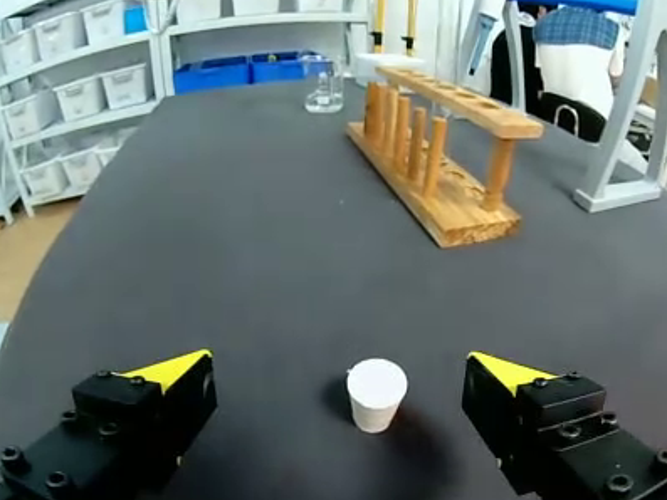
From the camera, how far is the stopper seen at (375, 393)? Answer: Depth: 11.6 centimetres.
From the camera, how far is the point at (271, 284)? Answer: Depth: 20.1 centimetres.
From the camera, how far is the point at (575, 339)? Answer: Depth: 15.6 centimetres.
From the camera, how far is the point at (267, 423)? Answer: Depth: 13.2 centimetres.
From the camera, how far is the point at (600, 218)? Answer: Depth: 25.6 centimetres.
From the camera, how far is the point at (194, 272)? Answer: Depth: 20.9 centimetres.
